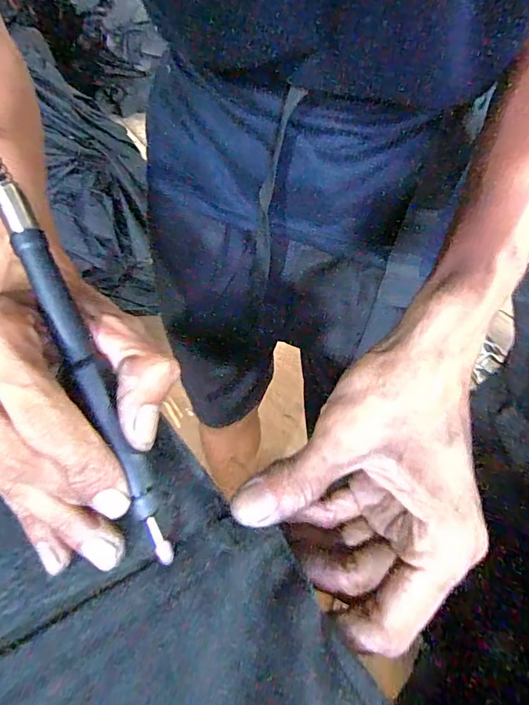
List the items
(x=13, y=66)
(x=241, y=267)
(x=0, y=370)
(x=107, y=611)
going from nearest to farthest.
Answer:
1. (x=0, y=370)
2. (x=107, y=611)
3. (x=13, y=66)
4. (x=241, y=267)

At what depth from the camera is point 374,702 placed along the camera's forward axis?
0.573 ft

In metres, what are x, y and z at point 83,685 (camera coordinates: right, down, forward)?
(-0.063, 0.114, 0.173)

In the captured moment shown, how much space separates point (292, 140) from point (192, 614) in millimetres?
308

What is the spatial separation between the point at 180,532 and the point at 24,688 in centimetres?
7.0

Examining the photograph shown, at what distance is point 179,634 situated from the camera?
7.23 inches

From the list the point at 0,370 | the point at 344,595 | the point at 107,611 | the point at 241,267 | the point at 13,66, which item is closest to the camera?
the point at 0,370

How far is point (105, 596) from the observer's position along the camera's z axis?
0.19 m

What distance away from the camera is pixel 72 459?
16.9 centimetres

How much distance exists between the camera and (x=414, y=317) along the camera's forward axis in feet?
0.72

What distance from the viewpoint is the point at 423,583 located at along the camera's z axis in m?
0.19

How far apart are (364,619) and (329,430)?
0.07 metres

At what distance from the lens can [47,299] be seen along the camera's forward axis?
0.19 meters

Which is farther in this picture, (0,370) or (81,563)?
(81,563)

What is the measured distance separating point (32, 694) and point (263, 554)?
9.1cm

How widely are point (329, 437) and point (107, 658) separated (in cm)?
11.3

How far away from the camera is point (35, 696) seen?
0.17 metres

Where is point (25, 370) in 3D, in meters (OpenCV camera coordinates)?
(-0.086, 0.006, 0.163)

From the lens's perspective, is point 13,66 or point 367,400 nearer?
point 367,400

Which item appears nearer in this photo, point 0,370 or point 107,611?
point 0,370

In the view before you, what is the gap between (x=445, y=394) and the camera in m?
0.20

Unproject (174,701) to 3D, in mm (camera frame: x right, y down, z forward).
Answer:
(-31, 119, 173)

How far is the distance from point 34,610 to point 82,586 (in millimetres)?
19
